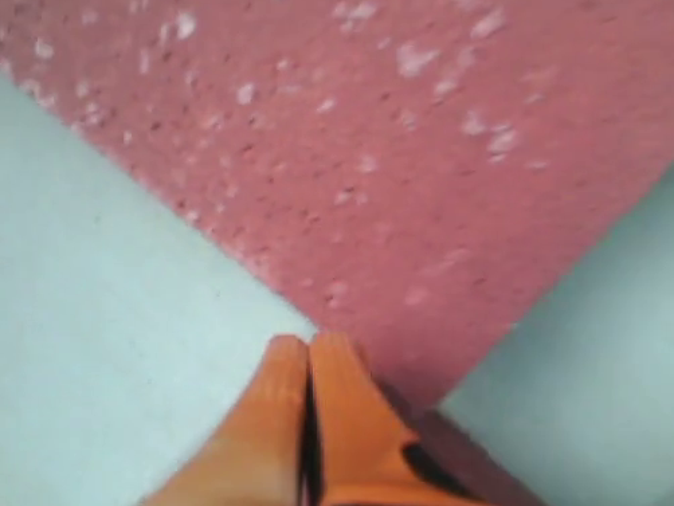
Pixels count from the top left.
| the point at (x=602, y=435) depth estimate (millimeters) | 217 |
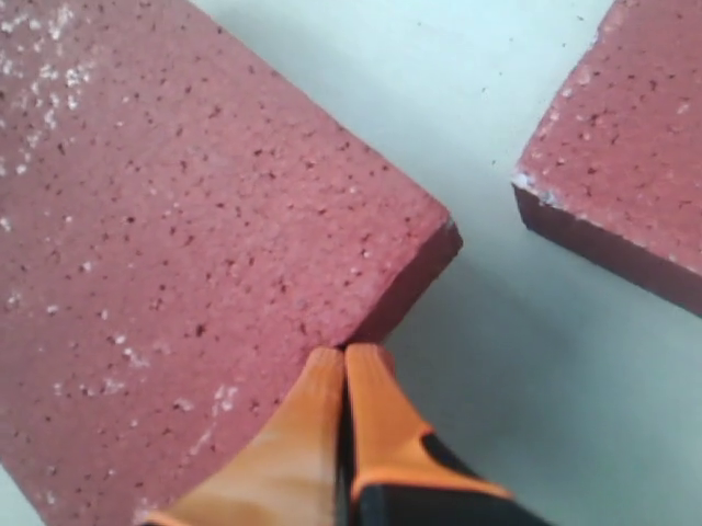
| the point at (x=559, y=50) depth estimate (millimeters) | 205 |
